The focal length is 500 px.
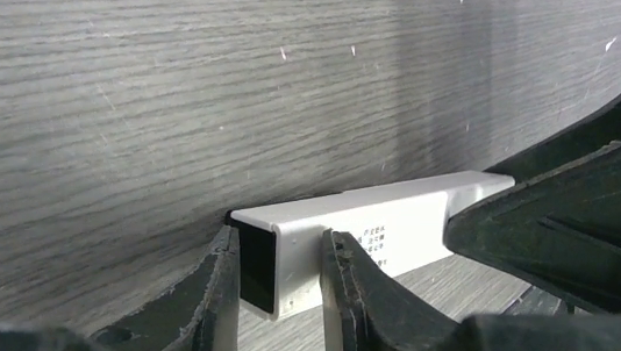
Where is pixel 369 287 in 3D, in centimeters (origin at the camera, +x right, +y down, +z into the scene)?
(1.1, 2.2, 9.9)

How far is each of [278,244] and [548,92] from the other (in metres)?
0.254

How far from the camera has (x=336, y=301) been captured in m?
0.102

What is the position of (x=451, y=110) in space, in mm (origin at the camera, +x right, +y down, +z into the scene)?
(67, -31, 241)

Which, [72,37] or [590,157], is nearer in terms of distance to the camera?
[72,37]

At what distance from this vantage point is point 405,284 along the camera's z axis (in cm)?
23.2

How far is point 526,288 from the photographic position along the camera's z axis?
342mm

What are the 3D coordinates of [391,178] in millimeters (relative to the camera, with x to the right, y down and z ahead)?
(34, 1, 213)

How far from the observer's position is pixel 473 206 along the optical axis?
0.627 feet

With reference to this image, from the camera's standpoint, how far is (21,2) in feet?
0.351

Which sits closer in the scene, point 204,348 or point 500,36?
point 204,348

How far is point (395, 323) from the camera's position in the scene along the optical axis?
8.1 centimetres

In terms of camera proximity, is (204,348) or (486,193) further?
(486,193)

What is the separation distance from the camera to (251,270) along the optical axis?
0.147 meters

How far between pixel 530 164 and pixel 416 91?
0.228ft

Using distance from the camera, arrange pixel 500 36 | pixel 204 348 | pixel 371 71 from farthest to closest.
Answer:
pixel 500 36
pixel 371 71
pixel 204 348

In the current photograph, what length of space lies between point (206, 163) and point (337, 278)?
0.196 ft

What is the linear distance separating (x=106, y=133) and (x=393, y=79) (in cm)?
12.0

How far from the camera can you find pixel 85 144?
0.121 metres

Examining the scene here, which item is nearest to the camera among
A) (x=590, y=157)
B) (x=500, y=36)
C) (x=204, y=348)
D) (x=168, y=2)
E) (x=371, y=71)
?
(x=204, y=348)

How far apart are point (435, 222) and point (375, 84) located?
0.058m

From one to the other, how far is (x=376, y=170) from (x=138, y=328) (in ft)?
0.461

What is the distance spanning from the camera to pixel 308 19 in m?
0.167
